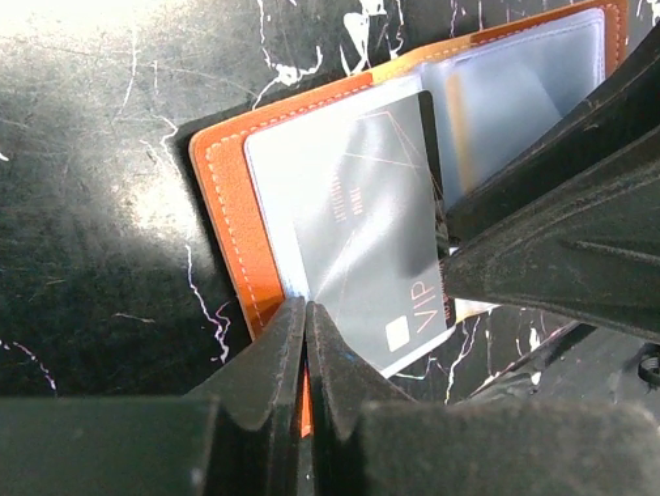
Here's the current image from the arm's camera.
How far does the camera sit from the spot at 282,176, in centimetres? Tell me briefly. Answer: The camera is separated from the spot at 282,176 by 13.6 cm.
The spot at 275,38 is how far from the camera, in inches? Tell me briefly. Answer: The spot at 275,38 has a depth from the camera of 5.3 in.
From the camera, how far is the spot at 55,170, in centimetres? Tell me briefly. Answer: Seen from the camera, the spot at 55,170 lies at a depth of 11.0 cm.
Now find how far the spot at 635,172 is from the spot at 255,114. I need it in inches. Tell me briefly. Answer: The spot at 255,114 and the spot at 635,172 are 3.6 in apart.
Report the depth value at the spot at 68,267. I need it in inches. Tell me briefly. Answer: Relative to the camera, the spot at 68,267 sits at a depth of 4.6 in.
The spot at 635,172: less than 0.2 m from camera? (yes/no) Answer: Yes.
